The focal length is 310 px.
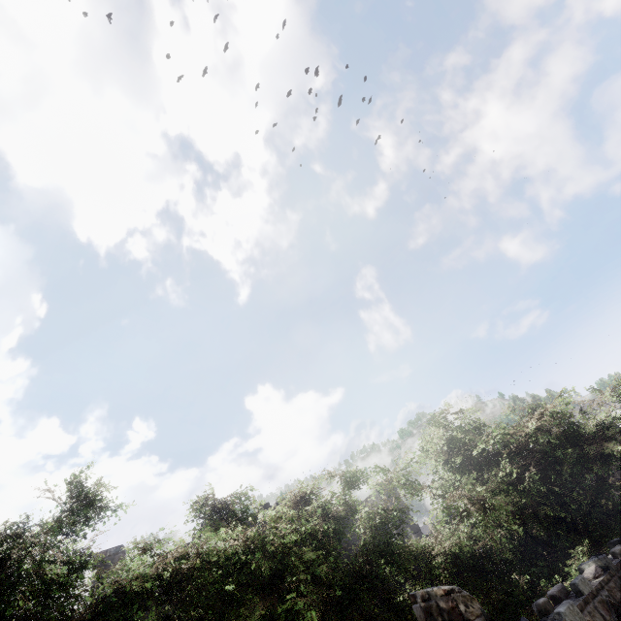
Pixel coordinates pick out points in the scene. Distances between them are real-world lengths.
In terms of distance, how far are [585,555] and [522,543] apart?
2.39 metres

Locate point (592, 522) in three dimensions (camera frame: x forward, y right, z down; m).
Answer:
(12.05, 10.94, 8.23)

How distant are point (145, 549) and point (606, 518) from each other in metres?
17.2

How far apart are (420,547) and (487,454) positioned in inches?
227

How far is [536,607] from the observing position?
7285 millimetres

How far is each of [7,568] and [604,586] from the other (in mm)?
13726

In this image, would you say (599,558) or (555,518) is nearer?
(599,558)

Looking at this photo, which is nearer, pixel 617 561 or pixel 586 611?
pixel 586 611

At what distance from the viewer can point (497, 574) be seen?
1325 centimetres

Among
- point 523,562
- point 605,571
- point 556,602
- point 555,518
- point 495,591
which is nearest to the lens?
point 556,602

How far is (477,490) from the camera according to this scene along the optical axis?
1155cm

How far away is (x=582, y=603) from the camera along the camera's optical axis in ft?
23.4

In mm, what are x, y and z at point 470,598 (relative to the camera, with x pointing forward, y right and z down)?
(5590, 2874, 5179)

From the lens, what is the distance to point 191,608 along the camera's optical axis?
6730 mm

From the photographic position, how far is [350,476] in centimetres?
1212

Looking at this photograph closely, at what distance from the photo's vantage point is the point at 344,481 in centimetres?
1226

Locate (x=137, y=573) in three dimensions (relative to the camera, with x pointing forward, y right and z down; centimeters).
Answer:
(688, -384, 584)

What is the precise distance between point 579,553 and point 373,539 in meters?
7.72

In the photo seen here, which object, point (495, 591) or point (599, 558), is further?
point (495, 591)

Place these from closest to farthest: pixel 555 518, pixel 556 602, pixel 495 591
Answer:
pixel 556 602 → pixel 495 591 → pixel 555 518

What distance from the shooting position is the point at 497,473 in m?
12.8

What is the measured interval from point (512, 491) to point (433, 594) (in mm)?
7455

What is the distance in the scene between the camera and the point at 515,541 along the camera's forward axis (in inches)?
499
